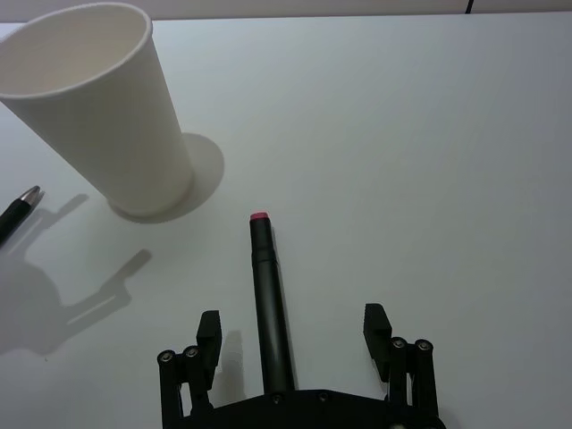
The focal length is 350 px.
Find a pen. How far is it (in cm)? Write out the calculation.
Location: (269, 296)
Opposite edges: (256, 304), (284, 301)
Span in pixels = √((284 − 256)² + (304 − 301)²) = 28 px
Physical span ≈ 1.6 cm
Distance = focal length × physical span ÷ span in pixels = 350 × 1.6 ÷ 28 = 20.0 cm
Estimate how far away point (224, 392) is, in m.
0.189
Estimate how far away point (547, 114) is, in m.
0.287
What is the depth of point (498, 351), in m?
0.192
